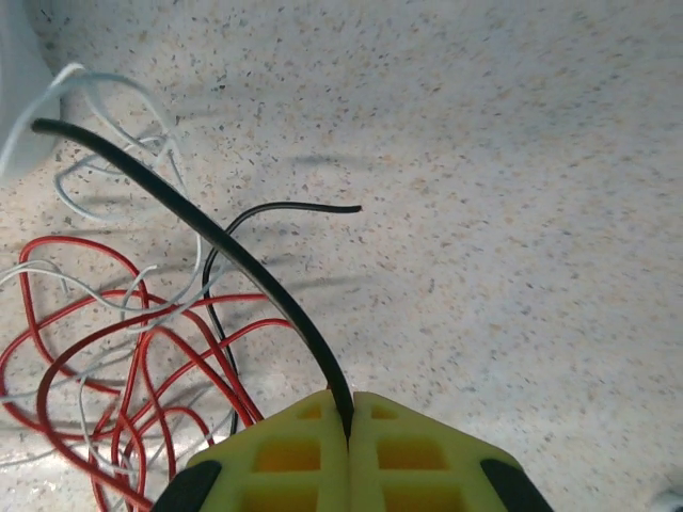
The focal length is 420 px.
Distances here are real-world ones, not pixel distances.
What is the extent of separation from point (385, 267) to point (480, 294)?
0.057m

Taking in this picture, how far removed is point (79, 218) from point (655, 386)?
0.342 m

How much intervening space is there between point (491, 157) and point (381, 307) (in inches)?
4.03

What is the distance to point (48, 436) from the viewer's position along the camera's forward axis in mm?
210

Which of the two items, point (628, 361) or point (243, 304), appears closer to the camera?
point (243, 304)

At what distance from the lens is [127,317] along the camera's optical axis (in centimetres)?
21.4

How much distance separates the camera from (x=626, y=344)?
0.249 meters

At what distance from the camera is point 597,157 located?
23.6 centimetres

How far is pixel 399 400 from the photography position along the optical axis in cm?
23.5

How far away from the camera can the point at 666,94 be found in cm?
23.7

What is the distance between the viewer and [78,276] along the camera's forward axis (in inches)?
8.28

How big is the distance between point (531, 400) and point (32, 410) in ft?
0.897

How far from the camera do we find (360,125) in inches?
8.64

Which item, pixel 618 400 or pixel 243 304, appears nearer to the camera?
pixel 243 304

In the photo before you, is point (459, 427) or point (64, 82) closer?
point (64, 82)

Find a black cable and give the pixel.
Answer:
[213, 240]

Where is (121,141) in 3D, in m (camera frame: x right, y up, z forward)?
(-0.111, 0.059, 0.207)

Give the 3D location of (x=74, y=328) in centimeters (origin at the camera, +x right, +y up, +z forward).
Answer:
(-13.8, -3.5, 21.2)
